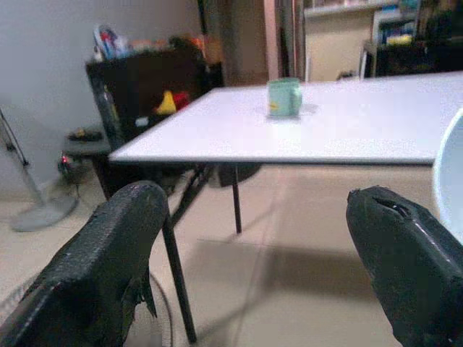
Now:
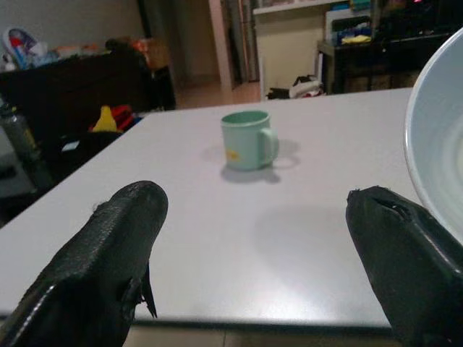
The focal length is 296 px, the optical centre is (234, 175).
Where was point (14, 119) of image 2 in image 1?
[104, 96]
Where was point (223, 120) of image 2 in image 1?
[269, 83]
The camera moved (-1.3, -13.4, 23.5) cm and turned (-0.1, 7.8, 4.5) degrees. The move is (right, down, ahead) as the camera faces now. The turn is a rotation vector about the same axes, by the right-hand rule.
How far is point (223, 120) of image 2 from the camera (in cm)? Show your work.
In image 1: (269, 83)
Lens distortion: small
With the camera's turn undone = (269, 83) rotated by (0.1, -7.8, -4.5) degrees = (221, 82)
Shift in y = 82 - 120 = -38 px
Pixels from centre = 82 - 175 = -93 px
Depth = (focal length * move down - pixels from centre * move ahead) / shift = (296 * (-13.4) - (-93) * 23.5) / (-38) = (-3966.4 - (-2185.5)) / (-38) = -1780.9 / (-38) = 46.9 cm
